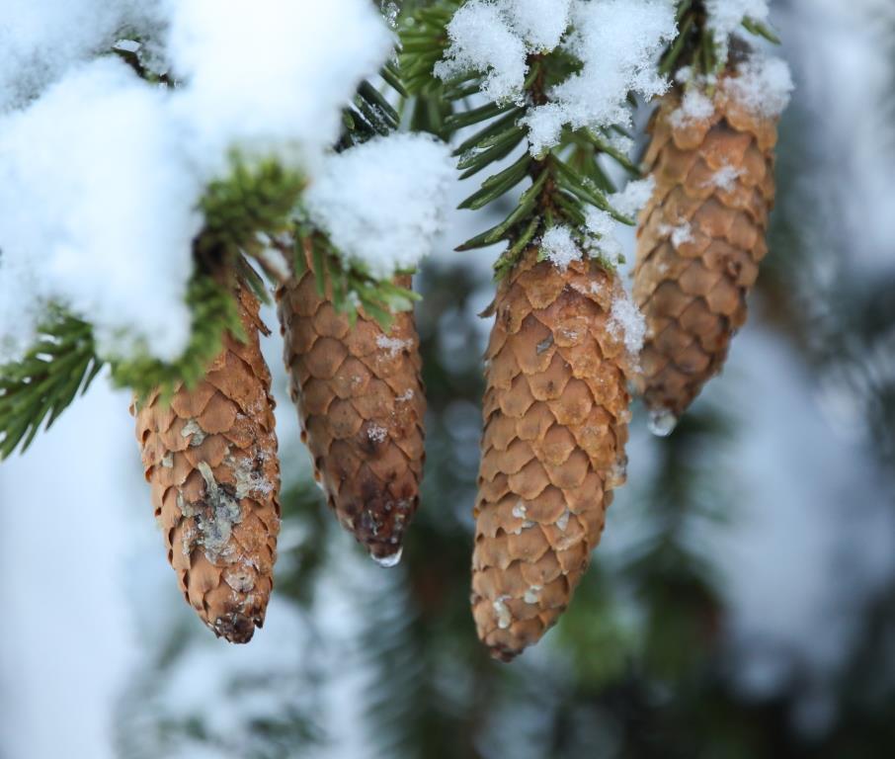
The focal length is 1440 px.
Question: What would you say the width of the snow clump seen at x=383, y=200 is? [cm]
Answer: 3.8 centimeters

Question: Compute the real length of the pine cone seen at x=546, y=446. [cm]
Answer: 11.5 centimeters

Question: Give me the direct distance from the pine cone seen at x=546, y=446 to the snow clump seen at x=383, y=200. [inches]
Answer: 3.6 inches

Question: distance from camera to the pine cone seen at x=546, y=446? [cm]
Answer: 41.6 centimeters

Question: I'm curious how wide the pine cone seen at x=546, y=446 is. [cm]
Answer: 4.1 centimeters

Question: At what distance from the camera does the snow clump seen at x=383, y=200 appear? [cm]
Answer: 36.9 centimeters

